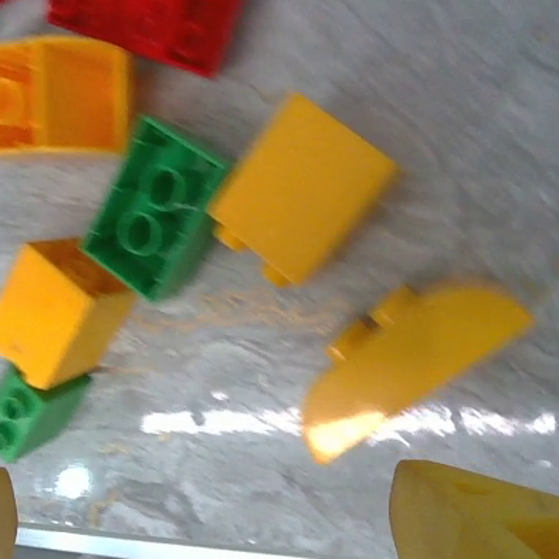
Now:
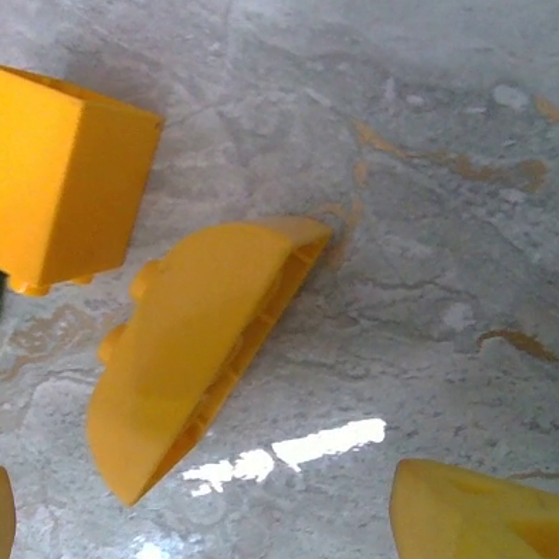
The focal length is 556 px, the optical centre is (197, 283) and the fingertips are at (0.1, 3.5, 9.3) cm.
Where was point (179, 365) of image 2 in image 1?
[412, 382]
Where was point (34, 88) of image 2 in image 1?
[351, 136]
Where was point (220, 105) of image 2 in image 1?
[459, 178]
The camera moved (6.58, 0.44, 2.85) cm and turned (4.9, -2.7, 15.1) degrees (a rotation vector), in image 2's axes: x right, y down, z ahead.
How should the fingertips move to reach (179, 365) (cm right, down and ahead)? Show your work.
Same point in image 1: (412, 382)
Lens distortion: small
With the camera's turn undone = (412, 382) rotated by (-4.9, 2.7, -15.1) degrees = (471, 368)
Parallax in x = 471 - 179 = 292 px
Pixels from centre = 471 - 197 = 274 px
Depth = (focal length * move right - pixels from centre * move ahead) / parallax = (556 * 6.58 - 274 * 2.85) / 292 = (3658.48 - 780.9) / 292 = 2877.58 / 292 = 9.9 cm
Right of the camera = (x - centre x) * depth / focal length = (179 - 197) * 9.9 / 556 = -0.3 cm
Down from the camera = (y - centre y) * depth / focal length = (365 - 283) * 9.9 / 556 = 1.5 cm
Offset = (right, down, depth) - fingertips = (-0.3, 1.5, 9.9) - (0.1, 3.5, 9.3) = (-0.4, -2.0, 0.6) cm
Between the fingers? maybe
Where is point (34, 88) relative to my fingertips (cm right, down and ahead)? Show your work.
Same point in image 1: (351, 136)
Lens distortion: small
With the camera's turn undone = (351, 136) rotated by (-4.9, 2.7, -15.1) degrees = (338, 146)
Parallax in x = 338 - 34 = 304 px
Pixels from centre = 338 - 197 = 141 px
Depth = (focal length * move right - pixels from centre * move ahead) / parallax = (556 * 6.58 - 141 * 2.85) / 304 = (3658.48 - 401.85) / 304 = 3256.63 / 304 = 10.7 cm
Right of the camera = (x - centre x) * depth / focal length = (34 - 197) * 10.7 / 556 = -3.1 cm
Down from the camera = (y - centre y) * depth / focal length = (88 - 283) * 10.7 / 556 = -3.8 cm
Offset = (right, down, depth) - fingertips = (-3.1, -3.8, 10.7) - (0.1, 3.5, 9.3) = (-3.2, -7.3, 1.4) cm
Between the fingers? no
